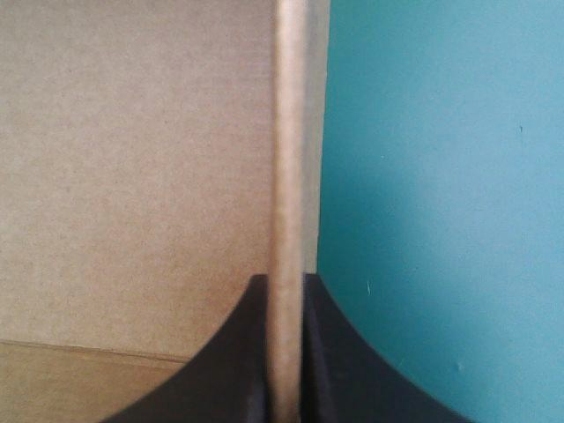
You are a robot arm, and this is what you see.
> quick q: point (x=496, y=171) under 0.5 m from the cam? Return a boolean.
true
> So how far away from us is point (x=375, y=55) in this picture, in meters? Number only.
0.358
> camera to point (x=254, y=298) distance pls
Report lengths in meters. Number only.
0.102
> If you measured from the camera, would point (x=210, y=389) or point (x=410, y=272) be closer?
point (x=210, y=389)
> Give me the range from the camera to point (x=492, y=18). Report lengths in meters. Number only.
0.333
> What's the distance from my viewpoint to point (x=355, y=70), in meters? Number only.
0.361
